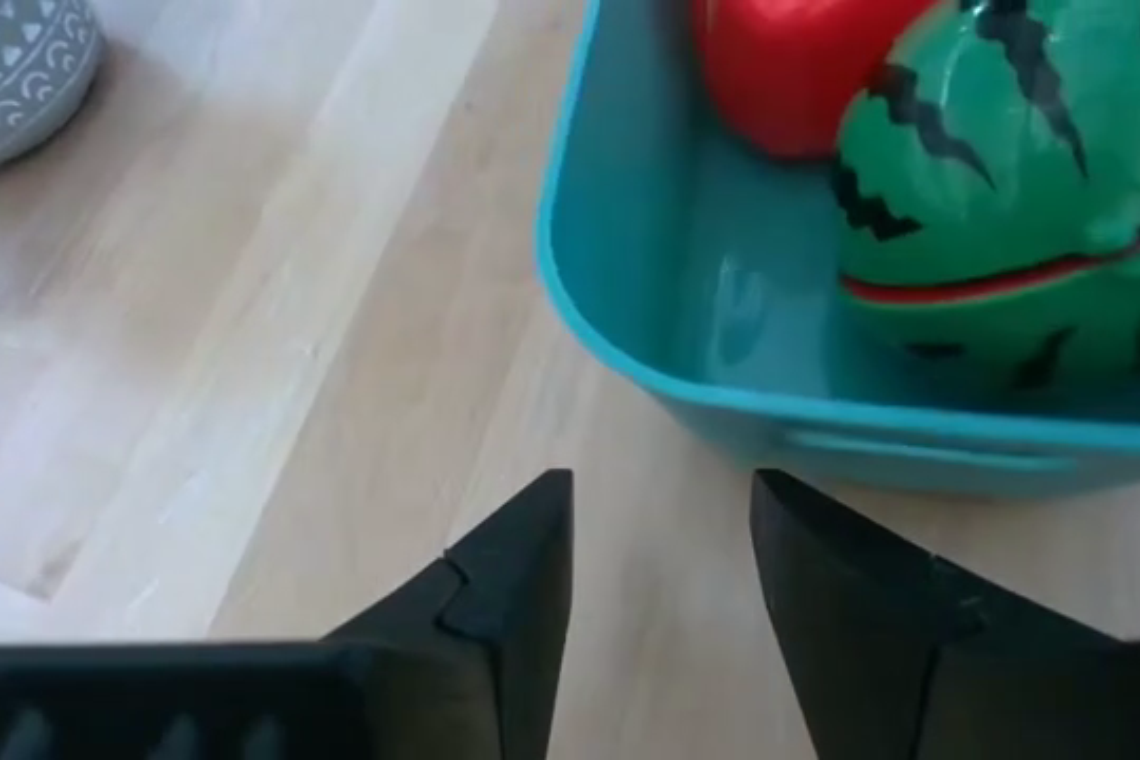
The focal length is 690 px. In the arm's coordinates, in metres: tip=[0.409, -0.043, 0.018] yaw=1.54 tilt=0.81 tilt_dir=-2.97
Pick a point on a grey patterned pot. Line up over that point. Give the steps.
Grey patterned pot: pixel (1, 77)
Where the gripper would land: (687, 546)
Gap right in the picture ≈ -0.200 m
Gap up in the picture ≈ 0.144 m
Picture right, in the arm's axes = (cos(yaw), sin(yaw)) = (cos(1.54), sin(1.54)) = (0.031, 1.000)
Picture up, in the arm's axes = (-sin(yaw), cos(yaw)) = (-1.000, 0.031)
Move = gap right * picture right + gap up * picture up = -0.200 * (0.031, 1.000) + 0.144 * (-1.000, 0.031) = (-0.150, -0.196) m
Target = tip + move = (0.409, -0.043) + (-0.150, -0.196) = (0.259, -0.239) m
Length of the move = sqrt((-0.150)^2 + (-0.196)^2) = 0.247 m
Lined up before the move (within 0.02 m)? 0.247 >= 0.02, so no
